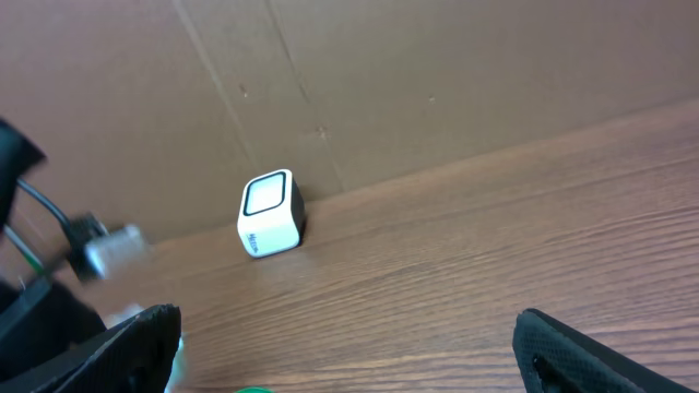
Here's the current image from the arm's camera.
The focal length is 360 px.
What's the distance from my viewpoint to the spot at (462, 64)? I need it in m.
0.530

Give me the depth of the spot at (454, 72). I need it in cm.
53.7

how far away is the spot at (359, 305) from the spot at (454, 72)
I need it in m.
0.375

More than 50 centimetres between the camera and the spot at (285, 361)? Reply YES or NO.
NO

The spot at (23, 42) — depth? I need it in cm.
62.4

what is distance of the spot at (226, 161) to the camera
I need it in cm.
67.2

